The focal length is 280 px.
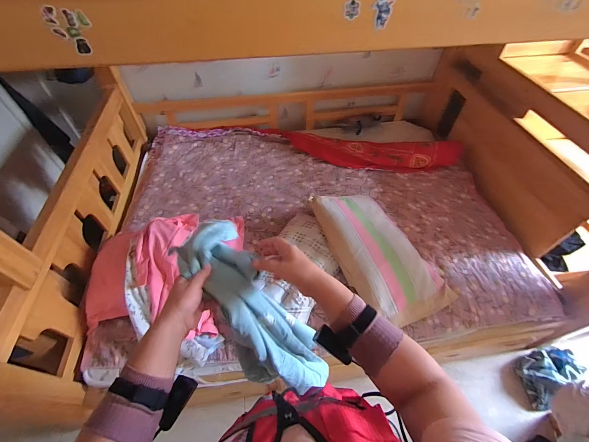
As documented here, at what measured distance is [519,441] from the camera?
1120 mm

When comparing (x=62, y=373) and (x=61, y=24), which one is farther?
(x=62, y=373)

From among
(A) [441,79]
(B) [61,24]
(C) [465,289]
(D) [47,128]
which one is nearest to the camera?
(B) [61,24]

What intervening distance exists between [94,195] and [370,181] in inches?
53.06

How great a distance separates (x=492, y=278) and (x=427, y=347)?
437mm

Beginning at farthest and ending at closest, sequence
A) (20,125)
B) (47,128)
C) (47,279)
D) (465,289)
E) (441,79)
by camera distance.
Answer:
(441,79) → (47,128) → (20,125) → (465,289) → (47,279)

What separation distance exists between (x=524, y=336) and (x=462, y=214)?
0.626 metres

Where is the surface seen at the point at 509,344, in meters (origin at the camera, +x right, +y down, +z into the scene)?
(1.016, 0.584, 1.303)

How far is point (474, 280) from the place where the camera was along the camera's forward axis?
3.932ft

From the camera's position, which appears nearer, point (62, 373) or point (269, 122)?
point (62, 373)

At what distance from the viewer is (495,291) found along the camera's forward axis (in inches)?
45.91

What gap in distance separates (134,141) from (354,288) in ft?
4.894

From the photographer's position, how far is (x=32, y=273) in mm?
833

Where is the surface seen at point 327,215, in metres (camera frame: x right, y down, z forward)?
(0.143, -0.024, 1.176)

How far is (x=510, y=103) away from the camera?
4.526 ft

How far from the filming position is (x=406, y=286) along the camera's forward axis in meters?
1.092

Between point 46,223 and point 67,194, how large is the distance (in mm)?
147

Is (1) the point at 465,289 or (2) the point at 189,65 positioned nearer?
(1) the point at 465,289

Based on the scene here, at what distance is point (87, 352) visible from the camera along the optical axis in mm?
1030

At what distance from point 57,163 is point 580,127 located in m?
2.417

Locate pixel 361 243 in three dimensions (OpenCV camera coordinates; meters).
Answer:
(0.278, 0.094, 1.142)

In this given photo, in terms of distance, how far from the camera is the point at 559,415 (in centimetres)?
100.8

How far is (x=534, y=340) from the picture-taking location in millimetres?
1311
